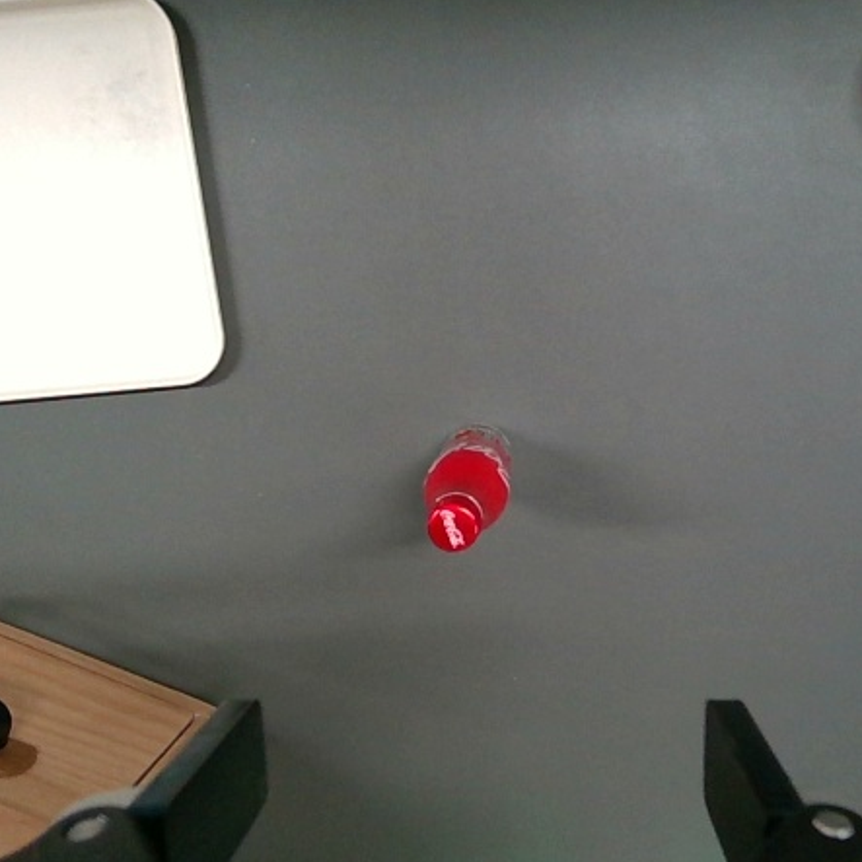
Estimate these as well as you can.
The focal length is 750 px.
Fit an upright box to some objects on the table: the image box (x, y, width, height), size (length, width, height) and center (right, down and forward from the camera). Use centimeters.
1. red soda bottle: [424, 426, 86, 127]; [4.5, 4.3, 17.9]; [2.8, 2.5, 47.8] cm

